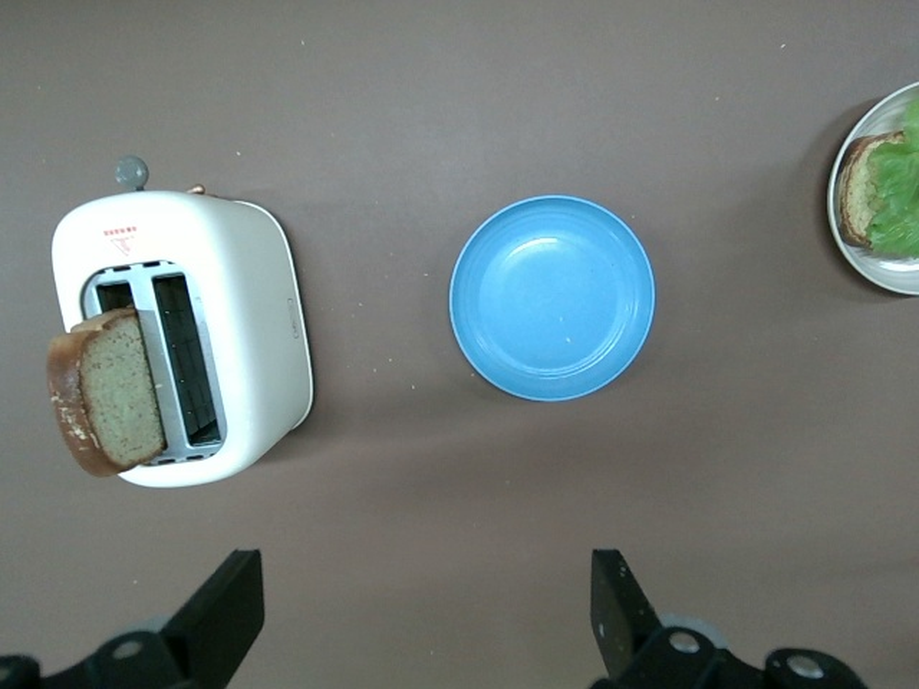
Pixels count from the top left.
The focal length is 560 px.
[request] Would turning the camera to the right make the toaster drift toward the edge of the frame? Format: JSON
[reply] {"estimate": "yes"}
[request] In a right-to-left scan of the image, is the toaster met before or after the midpoint? Format: JSON
[reply] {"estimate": "after"}
